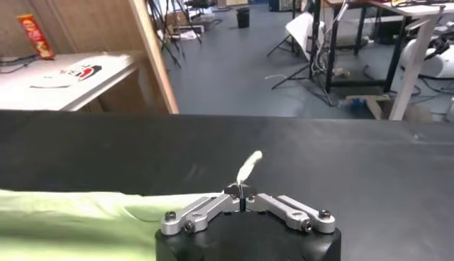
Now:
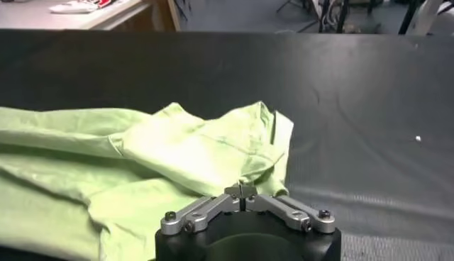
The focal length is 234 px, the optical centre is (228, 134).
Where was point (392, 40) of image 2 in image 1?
[387, 127]
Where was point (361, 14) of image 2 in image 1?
[348, 56]
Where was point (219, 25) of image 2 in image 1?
[212, 72]
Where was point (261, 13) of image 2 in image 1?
[252, 59]
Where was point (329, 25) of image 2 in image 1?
[319, 71]
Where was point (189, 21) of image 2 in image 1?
[183, 69]
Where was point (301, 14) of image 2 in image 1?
[291, 57]
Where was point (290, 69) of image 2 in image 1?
[273, 176]
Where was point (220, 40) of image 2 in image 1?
[197, 127]
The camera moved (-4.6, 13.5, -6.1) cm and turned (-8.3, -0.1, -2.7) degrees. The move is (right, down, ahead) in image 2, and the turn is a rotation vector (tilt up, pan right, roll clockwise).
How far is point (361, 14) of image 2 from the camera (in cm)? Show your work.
Match in image 1: (348, 56)
Lens distortion: small
With the camera's turn undone = (348, 56) rotated by (8.3, 0.1, 2.7) degrees = (360, 22)
Shift in y = 22 - 14 = 8 px, too small to triangulate
Depth ≈ 271.6 cm
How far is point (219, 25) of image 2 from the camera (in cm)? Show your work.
Match in image 1: (212, 72)
Lens distortion: small
With the camera's turn undone = (212, 72) rotated by (8.3, 0.1, 2.7) degrees = (216, 33)
Shift in y = 33 - 25 = 8 px, too small to triangulate
Depth ≈ 291.7 cm
